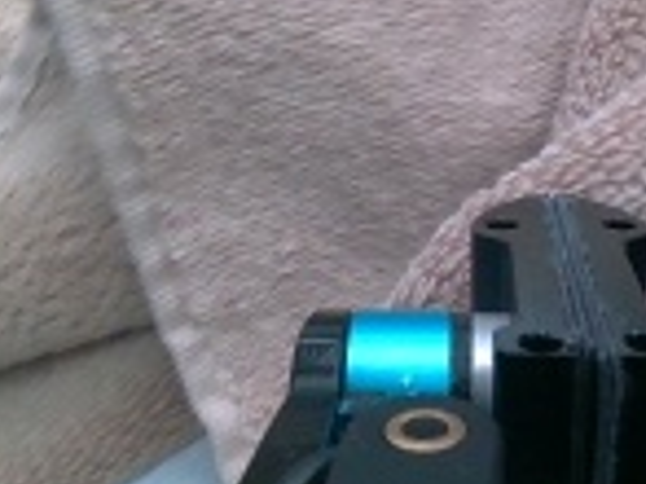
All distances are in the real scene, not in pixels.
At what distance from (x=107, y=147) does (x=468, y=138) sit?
58mm

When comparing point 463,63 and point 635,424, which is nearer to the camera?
point 635,424

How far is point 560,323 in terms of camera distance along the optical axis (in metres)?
0.08

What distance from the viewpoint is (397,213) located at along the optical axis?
0.16m

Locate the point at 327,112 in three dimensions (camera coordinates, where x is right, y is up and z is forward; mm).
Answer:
(1, 21, 156)

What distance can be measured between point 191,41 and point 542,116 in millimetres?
61

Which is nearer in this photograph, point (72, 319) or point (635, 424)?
point (635, 424)

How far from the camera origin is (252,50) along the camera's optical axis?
153mm

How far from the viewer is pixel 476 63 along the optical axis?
0.17 meters

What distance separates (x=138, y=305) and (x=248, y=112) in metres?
0.04

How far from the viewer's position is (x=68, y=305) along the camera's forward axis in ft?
0.55

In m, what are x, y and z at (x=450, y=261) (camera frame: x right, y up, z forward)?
(0.018, -0.003, 0.132)

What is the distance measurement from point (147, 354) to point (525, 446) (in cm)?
11.2

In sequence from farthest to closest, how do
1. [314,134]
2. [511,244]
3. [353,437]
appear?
[314,134], [511,244], [353,437]

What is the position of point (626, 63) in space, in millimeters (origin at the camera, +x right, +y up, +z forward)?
(52, 31, 158)

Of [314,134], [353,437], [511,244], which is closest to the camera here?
[353,437]

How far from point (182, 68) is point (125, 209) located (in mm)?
24

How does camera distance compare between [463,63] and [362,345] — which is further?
[463,63]

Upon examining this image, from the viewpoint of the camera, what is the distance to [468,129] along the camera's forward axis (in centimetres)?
16.1

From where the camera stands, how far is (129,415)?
178mm

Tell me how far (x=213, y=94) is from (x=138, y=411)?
6.1 cm

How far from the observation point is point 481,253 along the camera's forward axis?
10.1 cm

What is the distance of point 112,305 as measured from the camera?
0.17 m
